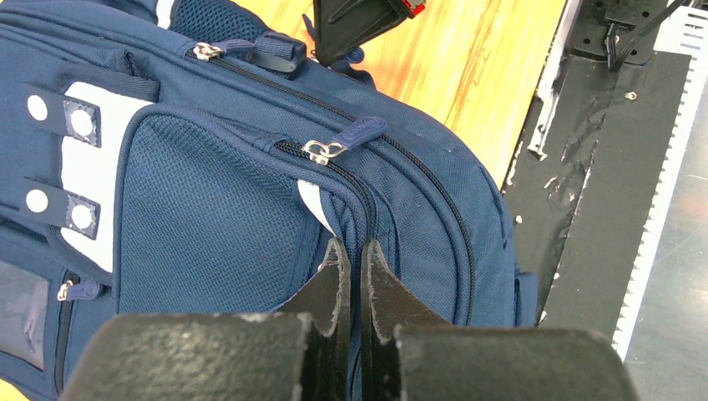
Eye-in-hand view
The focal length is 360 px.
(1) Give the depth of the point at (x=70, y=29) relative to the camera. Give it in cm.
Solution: The depth is 21.7 cm.
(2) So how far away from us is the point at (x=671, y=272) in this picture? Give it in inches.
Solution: The depth is 11.4 in.
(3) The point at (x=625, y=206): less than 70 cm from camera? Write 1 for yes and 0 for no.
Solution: 1
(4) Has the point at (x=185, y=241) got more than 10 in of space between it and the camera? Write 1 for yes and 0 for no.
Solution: 0
